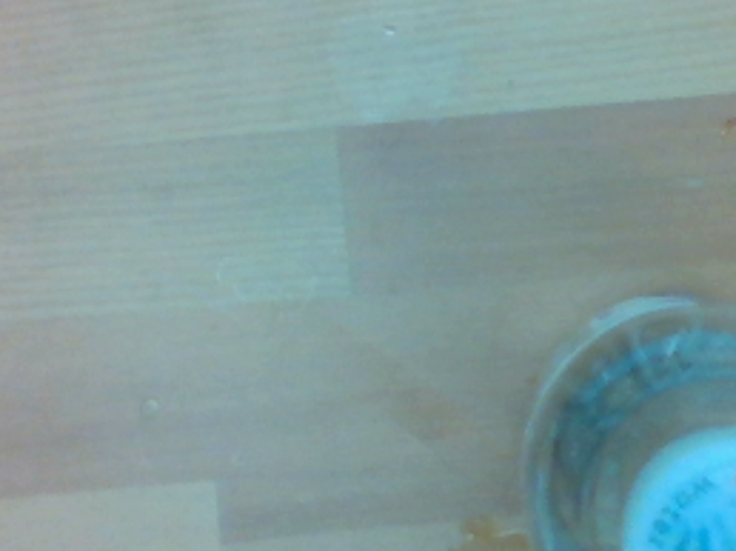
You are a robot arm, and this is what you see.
Are the camera and the point at (320, 523) more than 22 centimetres apart? yes
Quick one: depth of the point at (435, 478)? Roughly is fine. Reply in plain English. The image puts the point at (435, 478) at a depth of 43 centimetres.
Looking at this photo, what's the depth of the point at (449, 369)? Roughly is fine. Reply in plain English. The estimated depth of the point at (449, 369) from the camera is 43 centimetres.
What's the 3D distance the point at (449, 369) to the point at (89, 264)? Roughly is fine. Reply in plain English. The point at (449, 369) and the point at (89, 264) are 9 centimetres apart.
the depth at the point at (75, 349)? Roughly is fine. Reply in plain English. Along the camera's viewing axis, the point at (75, 349) is 44 centimetres out.
